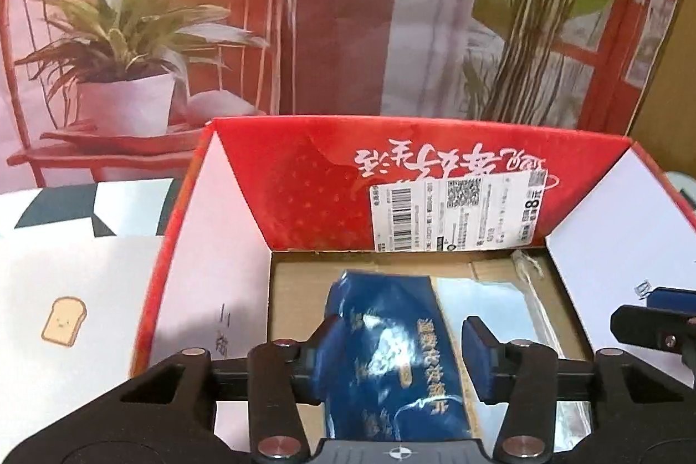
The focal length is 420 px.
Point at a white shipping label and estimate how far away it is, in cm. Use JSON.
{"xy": [454, 213], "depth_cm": 30.6}
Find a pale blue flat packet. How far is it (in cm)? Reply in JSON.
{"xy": [497, 301], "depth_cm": 30.3}
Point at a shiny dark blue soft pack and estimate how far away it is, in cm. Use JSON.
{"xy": [386, 312], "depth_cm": 24.7}
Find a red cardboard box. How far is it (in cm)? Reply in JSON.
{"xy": [409, 132], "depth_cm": 25.8}
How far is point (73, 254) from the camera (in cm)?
29.4
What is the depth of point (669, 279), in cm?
23.4
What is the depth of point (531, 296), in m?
0.315
